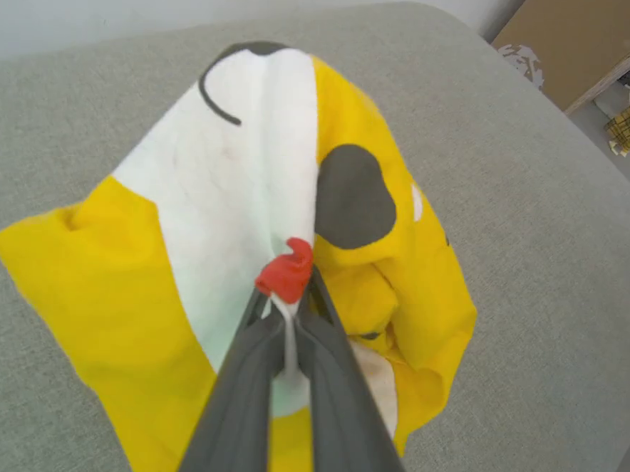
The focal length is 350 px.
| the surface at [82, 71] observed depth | 25.0 cm. |
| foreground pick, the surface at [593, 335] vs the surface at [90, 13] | The surface at [593, 335]. |
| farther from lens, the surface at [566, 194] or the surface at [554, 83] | The surface at [554, 83]. |
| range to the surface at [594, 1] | 70.7 cm. |
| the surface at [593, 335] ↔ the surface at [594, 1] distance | 79.8 cm. |
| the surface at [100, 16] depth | 35.1 cm. |
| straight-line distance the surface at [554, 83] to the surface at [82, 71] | 96.0 cm. |
